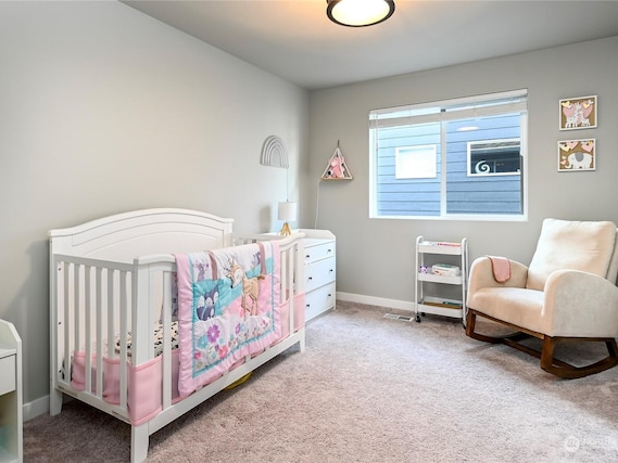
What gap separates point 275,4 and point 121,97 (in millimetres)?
1104

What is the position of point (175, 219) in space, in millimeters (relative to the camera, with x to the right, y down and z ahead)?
(-893, -79, 2524)

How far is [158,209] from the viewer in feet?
7.87

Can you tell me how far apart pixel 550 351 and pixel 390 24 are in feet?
7.77

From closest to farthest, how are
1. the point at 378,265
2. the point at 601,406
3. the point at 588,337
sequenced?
the point at 601,406 < the point at 588,337 < the point at 378,265

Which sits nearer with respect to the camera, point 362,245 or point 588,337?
point 588,337

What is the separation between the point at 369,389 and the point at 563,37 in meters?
2.94

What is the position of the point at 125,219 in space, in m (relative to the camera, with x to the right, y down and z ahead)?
(-1.07, -0.07, 2.19)

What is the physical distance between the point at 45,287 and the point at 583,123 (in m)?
3.85

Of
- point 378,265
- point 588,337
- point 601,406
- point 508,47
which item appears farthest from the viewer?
point 378,265

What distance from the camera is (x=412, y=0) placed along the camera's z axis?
235 centimetres

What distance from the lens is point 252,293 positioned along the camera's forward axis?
216 centimetres

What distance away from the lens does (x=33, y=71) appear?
6.12 ft

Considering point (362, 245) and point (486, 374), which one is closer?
point (486, 374)

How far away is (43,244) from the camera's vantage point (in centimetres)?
192

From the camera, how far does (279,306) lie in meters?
2.46

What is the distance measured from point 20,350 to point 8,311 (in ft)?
1.48

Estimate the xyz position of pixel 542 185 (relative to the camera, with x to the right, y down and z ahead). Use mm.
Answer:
(1937, -379, 3246)

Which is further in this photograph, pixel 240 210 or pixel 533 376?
pixel 240 210

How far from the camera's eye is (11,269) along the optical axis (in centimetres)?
180

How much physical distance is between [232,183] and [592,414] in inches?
108

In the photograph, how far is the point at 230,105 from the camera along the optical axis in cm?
316

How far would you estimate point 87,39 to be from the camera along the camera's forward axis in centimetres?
210
